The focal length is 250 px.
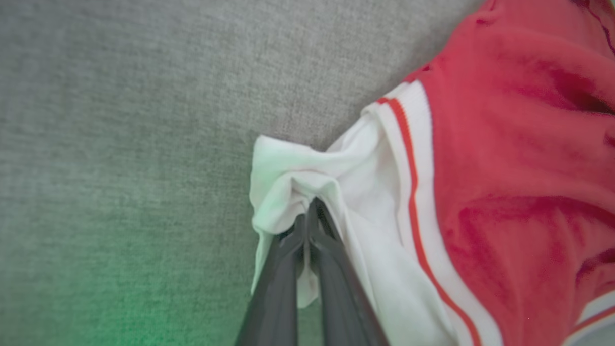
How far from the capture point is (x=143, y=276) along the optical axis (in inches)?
3.00

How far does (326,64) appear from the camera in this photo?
0.084 m

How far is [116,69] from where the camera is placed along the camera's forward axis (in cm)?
6.8

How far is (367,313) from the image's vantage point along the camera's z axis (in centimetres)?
5.6

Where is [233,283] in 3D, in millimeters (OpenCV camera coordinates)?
(-25, 37, 84)

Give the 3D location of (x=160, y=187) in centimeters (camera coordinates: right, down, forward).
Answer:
(-4.4, 0.4, 7.4)

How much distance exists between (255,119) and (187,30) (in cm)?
3.3

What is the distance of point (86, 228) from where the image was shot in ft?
0.230

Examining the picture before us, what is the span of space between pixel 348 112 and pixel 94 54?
7.9 cm

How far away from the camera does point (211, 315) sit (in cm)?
8.4

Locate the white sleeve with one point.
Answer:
[283, 172]

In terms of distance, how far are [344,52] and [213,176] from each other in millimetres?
62

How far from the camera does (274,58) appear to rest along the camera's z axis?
0.260 feet

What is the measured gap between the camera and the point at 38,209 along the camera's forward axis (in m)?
0.066

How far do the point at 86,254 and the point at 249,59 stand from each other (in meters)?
0.077
